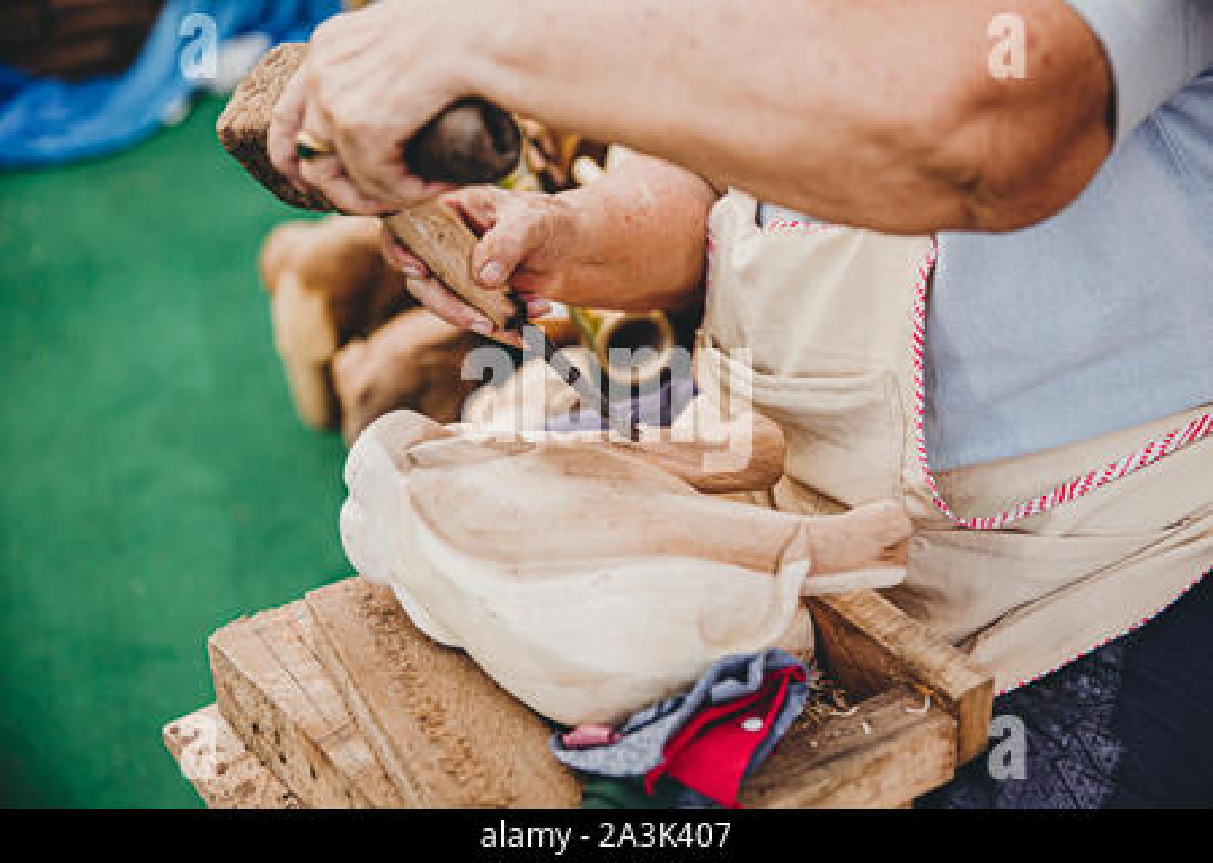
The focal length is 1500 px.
Is the wood carving at (597, 554) small enough across to fit a 8 cm opening?
[A] Yes
[B] No
B
Q: distance between the red cloth at (723, 742) and the wood carving at (597, 554)?
[A] 7.7 cm
[B] 12.1 cm
B
Compute the real length of the wood carving at (597, 554).
[A] 17.1 cm
[B] 31.0 cm
[C] 9.4 cm
[D] 56.4 cm
B
